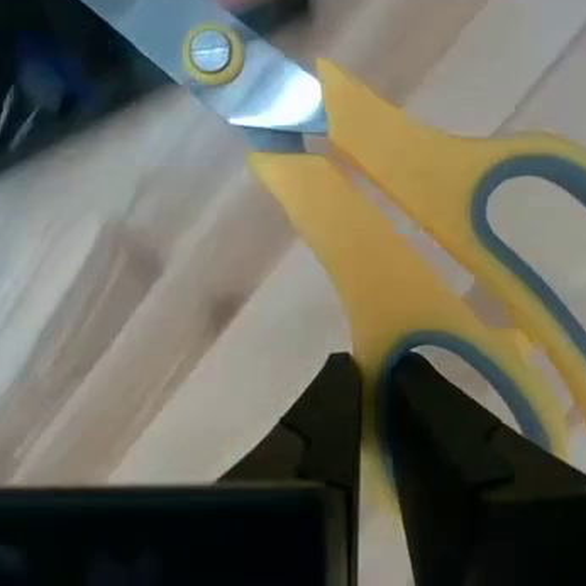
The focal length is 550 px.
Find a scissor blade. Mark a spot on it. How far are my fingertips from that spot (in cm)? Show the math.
Where the fingertips would meet: pixel (379, 382), depth ≈ 11.0 cm
Scissor blade: pixel (153, 7), depth ≈ 8.8 cm
Ahead = object depth - fingertip depth = 8.8 - 11.0 = -2.2 cm
Right of the fingertips ≈ -3.8 cm
Down from the fingertips ≈ -6.4 cm
Straight-line distance = √(ahead² + right² + down²) = √((-2.2)² + (-3.8)² + (-6.4)²) = 7.8 cm
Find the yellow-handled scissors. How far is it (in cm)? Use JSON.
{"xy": [439, 171], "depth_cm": 9.4}
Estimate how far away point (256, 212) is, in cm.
27.8
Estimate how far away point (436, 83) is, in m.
0.264
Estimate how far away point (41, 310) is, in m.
0.290
